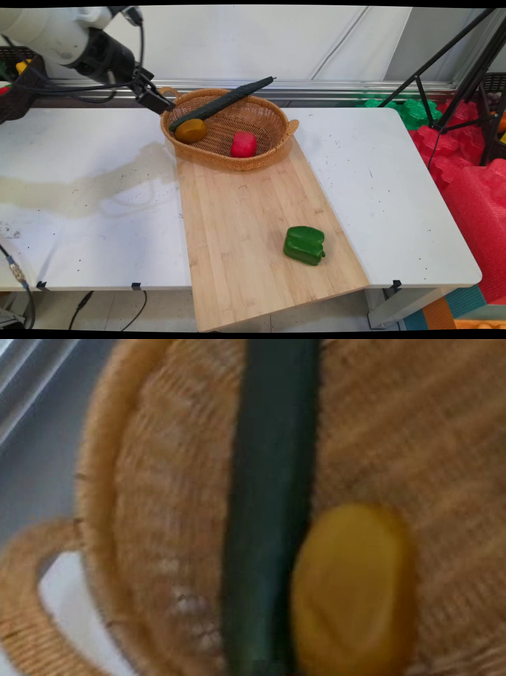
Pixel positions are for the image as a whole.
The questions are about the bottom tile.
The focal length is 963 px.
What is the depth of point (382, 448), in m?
0.48
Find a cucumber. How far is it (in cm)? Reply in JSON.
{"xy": [276, 408], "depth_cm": 43.2}
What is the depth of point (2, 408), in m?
0.62
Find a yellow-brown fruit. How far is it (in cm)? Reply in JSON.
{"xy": [352, 603], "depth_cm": 40.0}
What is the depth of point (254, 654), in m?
0.42
